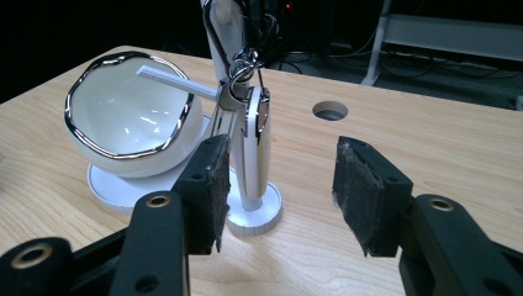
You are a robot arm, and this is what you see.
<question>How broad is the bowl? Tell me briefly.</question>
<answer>It's about 13.1 centimetres across.</answer>
